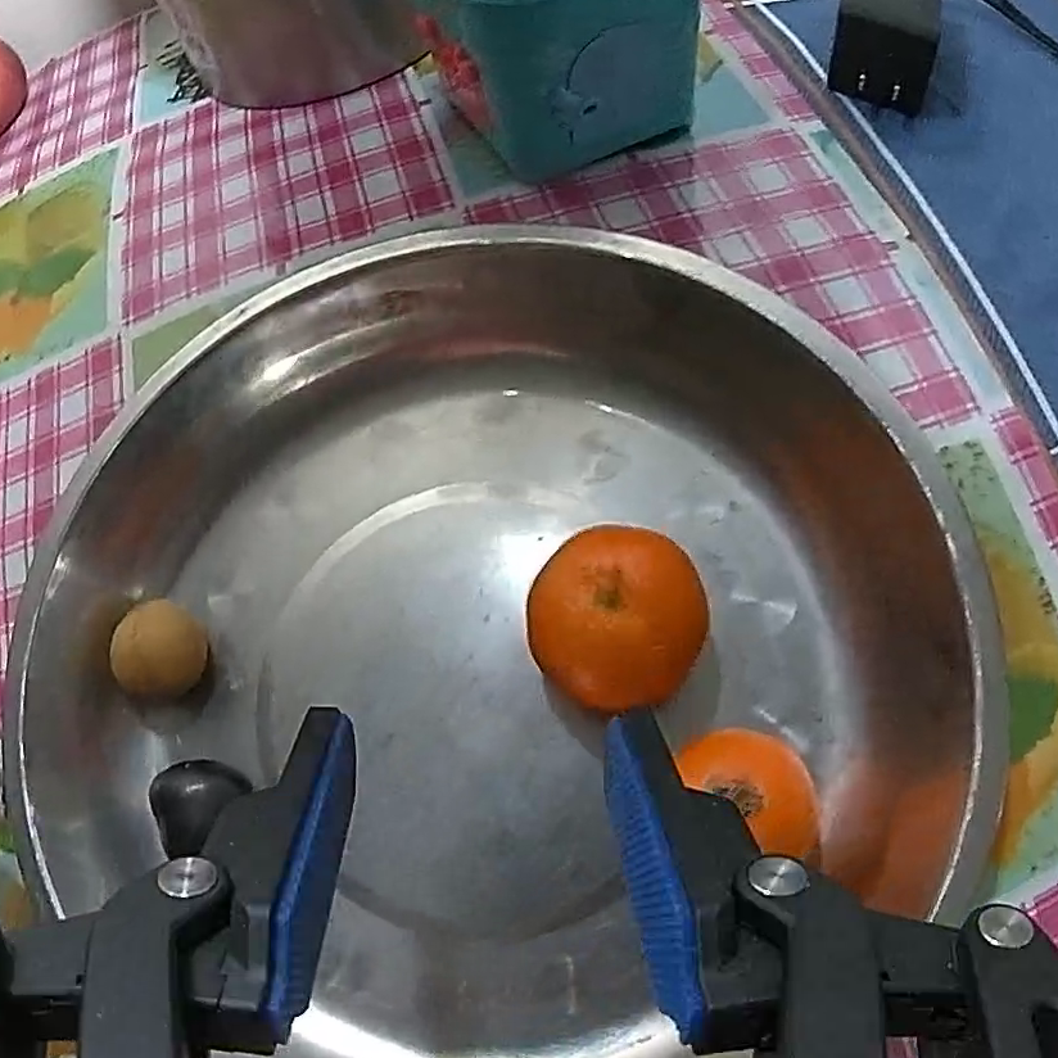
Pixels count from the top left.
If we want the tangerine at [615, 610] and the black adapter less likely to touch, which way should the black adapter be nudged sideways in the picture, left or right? Right
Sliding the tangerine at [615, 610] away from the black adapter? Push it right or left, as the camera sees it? Left
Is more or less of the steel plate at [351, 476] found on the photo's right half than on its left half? Less
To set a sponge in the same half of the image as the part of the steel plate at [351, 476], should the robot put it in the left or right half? Left
